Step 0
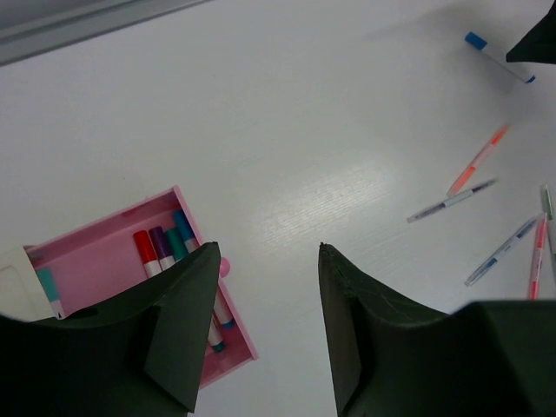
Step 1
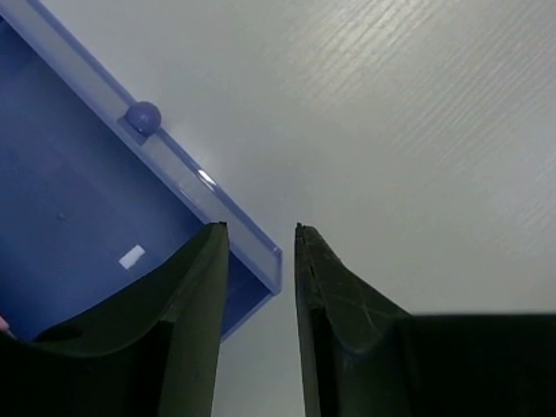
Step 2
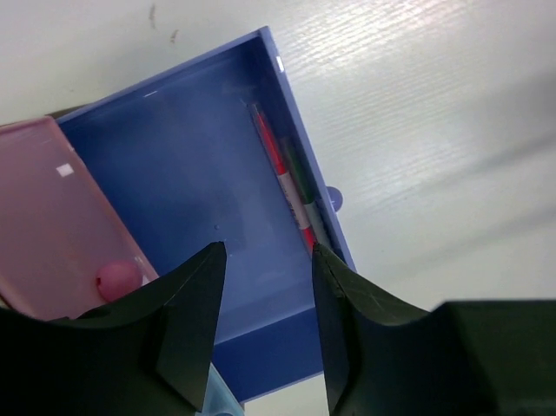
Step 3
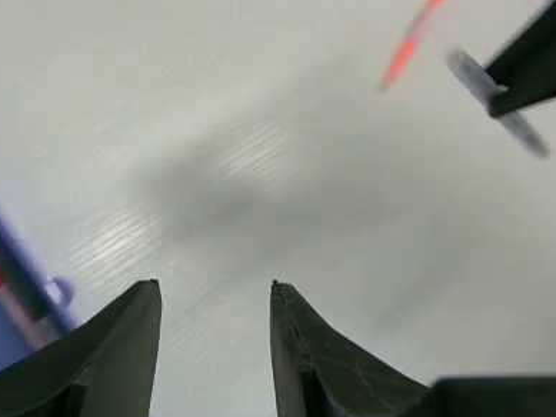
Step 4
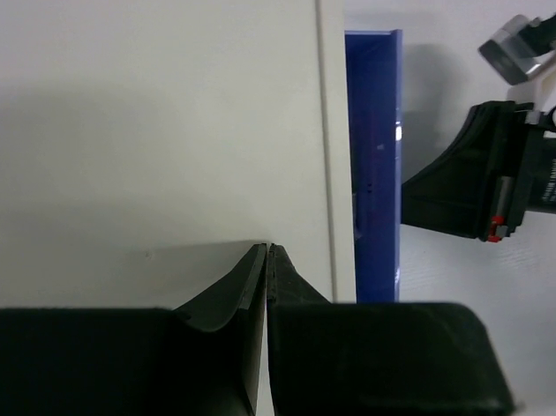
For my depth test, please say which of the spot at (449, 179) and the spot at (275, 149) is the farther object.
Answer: the spot at (449, 179)
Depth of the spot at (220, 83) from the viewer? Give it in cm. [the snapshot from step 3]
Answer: 41.7 cm
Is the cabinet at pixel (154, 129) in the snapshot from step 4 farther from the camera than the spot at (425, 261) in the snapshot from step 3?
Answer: nope
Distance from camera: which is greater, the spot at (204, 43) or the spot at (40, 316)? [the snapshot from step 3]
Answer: the spot at (204, 43)
